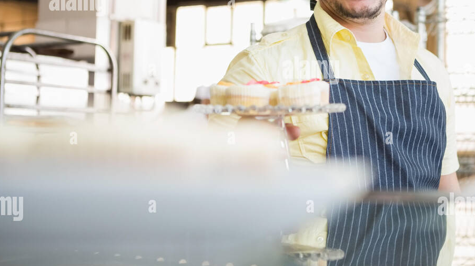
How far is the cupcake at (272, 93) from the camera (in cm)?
90.7
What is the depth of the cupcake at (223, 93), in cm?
87.6
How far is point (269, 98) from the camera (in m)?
0.86
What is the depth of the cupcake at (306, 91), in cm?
86.8
